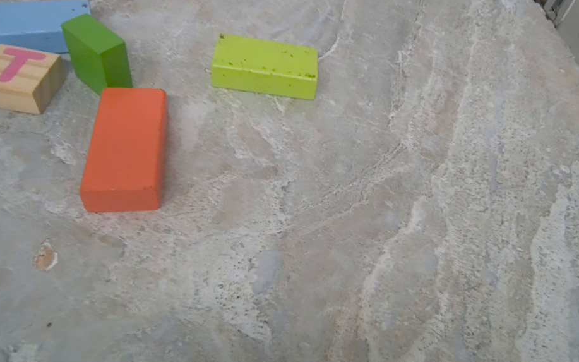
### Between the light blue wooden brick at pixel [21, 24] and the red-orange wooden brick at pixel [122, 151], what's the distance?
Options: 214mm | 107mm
107mm

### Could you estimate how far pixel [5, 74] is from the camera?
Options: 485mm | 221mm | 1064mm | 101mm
221mm

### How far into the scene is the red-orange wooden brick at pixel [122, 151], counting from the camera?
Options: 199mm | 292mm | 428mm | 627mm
199mm

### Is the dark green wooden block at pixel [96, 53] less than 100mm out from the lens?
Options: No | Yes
No

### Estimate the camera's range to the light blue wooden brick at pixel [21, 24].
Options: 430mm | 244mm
244mm

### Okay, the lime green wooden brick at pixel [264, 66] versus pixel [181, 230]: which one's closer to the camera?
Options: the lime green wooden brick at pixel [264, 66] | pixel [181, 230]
pixel [181, 230]

